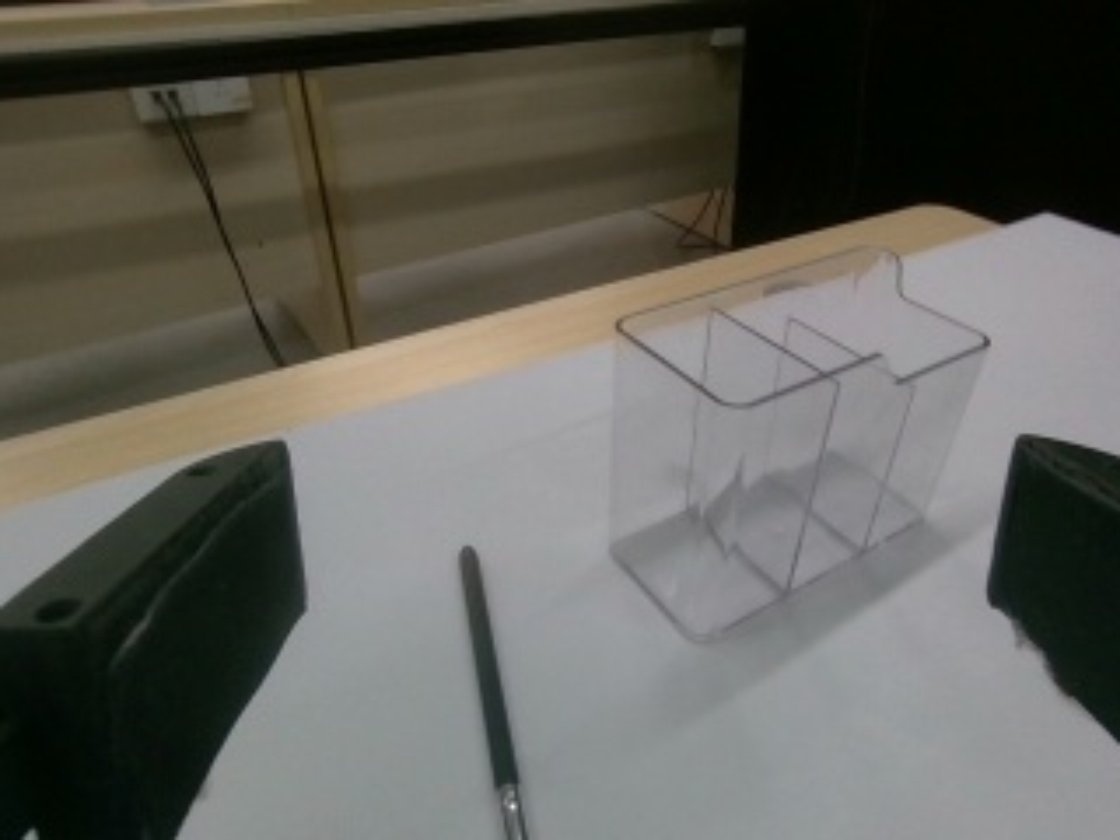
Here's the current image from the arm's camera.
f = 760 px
Query: How wide is the organizer from the gripper's point of view?
A: 4 centimetres
B: 7 centimetres
C: 13 centimetres
D: 25 centimetres
Result: C: 13 centimetres
Query: In this picture, how far from the camera is the organizer?
A: 25 centimetres
B: 12 centimetres
C: 48 centimetres
D: 95 centimetres
Result: A: 25 centimetres
